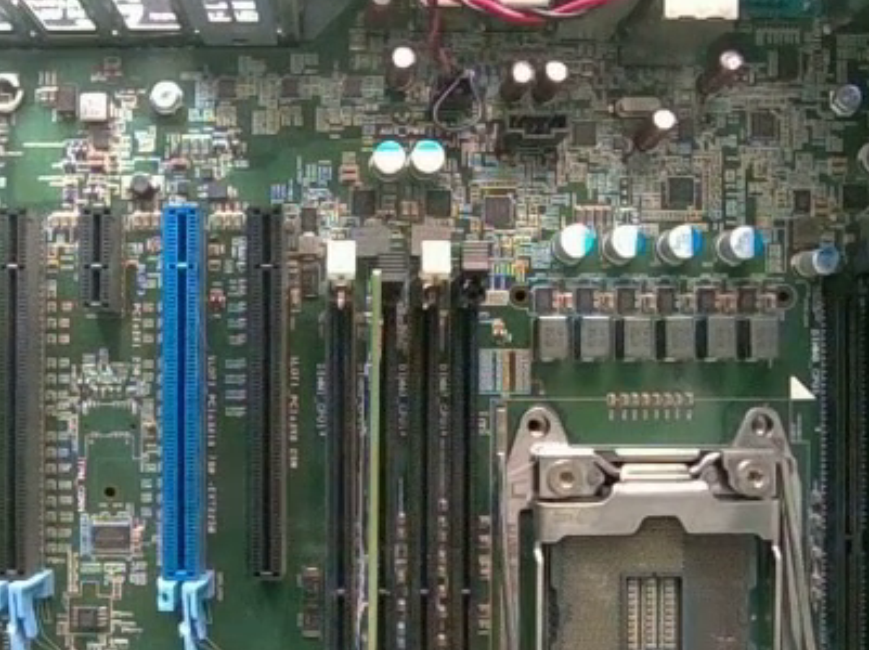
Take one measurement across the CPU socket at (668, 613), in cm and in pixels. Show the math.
Actual size ≈ 7.7 cm
Edge pixels: (504, 616), (810, 611)
Size in pixels = sqrt((810 - 504)^2 + (616 - 611)^2) = 306 px
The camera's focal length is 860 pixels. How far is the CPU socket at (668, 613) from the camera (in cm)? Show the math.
Distance from the camera = focal length * actual size / size in pixels = 860 * 7.7 / 306 = 21.6 cm
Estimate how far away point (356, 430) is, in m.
0.215
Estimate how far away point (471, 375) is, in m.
0.215
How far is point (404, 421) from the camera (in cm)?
21.5
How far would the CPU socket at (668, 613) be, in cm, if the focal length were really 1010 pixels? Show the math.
Distance from the camera = focal length * actual size / size in pixels = 1010 * 7.7 / 306 = 25.4 cm
